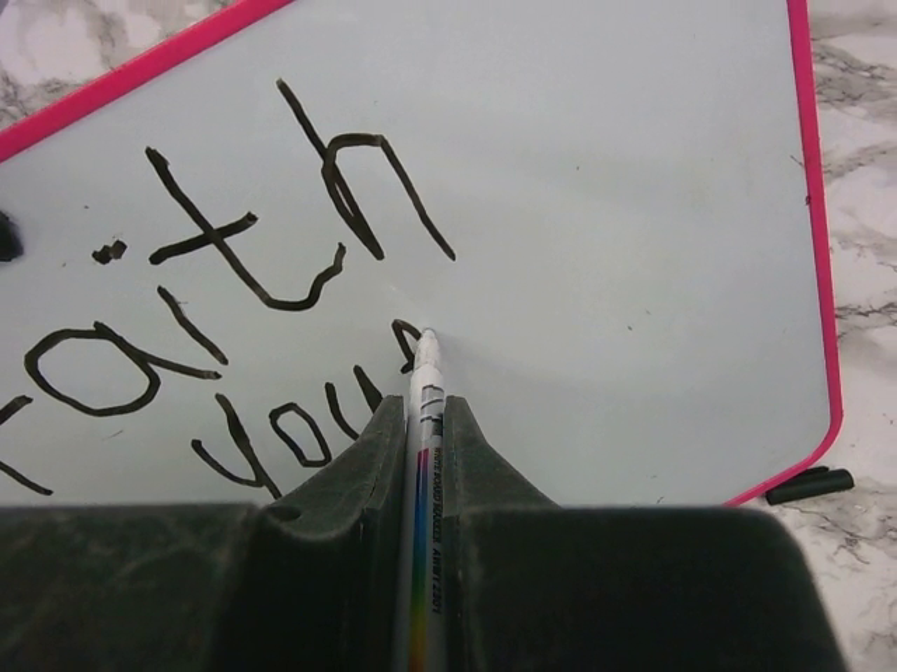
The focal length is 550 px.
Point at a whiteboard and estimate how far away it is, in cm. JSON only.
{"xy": [578, 202], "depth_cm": 18.0}
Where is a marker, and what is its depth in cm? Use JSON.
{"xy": [418, 647], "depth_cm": 8.4}
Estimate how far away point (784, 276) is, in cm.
21.2
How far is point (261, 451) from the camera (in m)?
0.198
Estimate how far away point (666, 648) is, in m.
0.030
